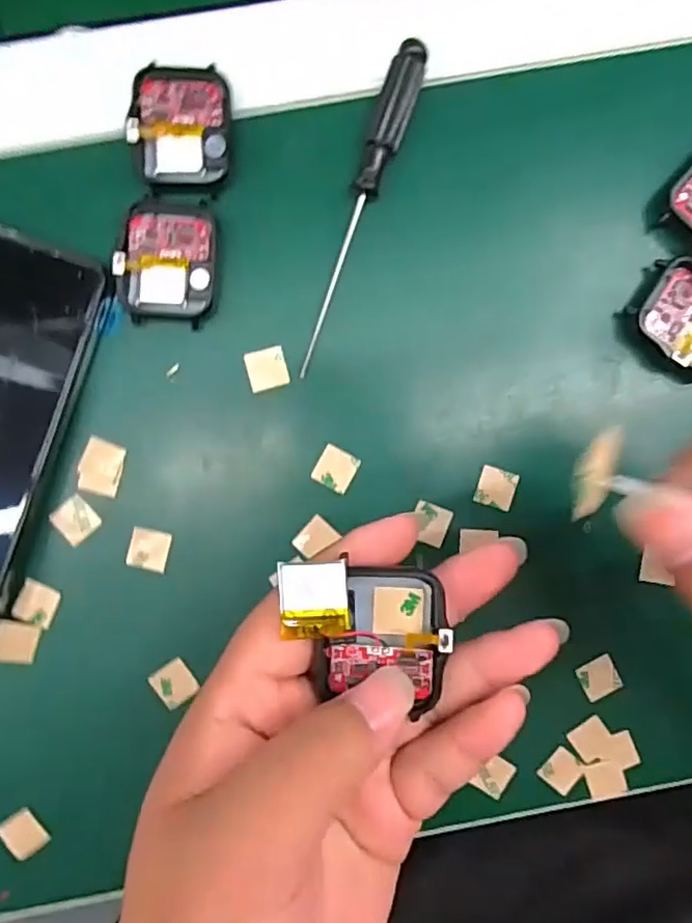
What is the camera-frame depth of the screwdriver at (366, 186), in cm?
24.1
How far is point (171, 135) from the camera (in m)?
0.234
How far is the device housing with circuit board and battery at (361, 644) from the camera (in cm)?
18.3
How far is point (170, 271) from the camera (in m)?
0.235
